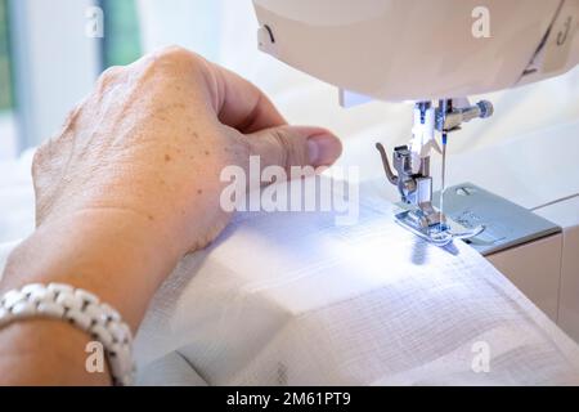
The metal plate of sewing machine is how far from the camera? Answer in cm.
48.8 centimeters

Quick one: depth of the presser foot located at (435,229)? Answer in cm.
46.8 centimeters

Tell me the distance from the camera to the metal presser foot located at (421,201). Answer in cm.
47.0 centimeters

